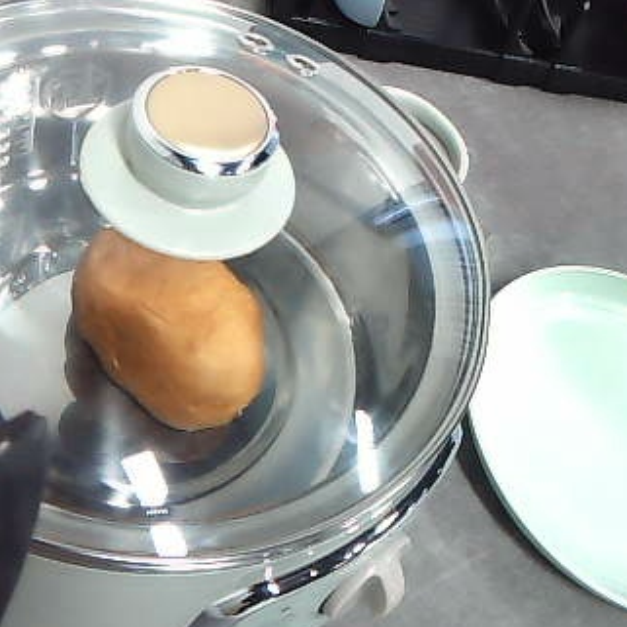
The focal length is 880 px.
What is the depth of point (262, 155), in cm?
27.9
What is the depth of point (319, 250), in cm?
43.7
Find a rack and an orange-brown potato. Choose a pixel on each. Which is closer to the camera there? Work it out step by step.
Rack: pixel (487, 16), depth ≈ 70.3 cm
Orange-brown potato: pixel (174, 325), depth ≈ 33.5 cm
Depths: 33.5 < 70.3
Closer to the camera: orange-brown potato
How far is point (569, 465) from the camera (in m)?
0.479
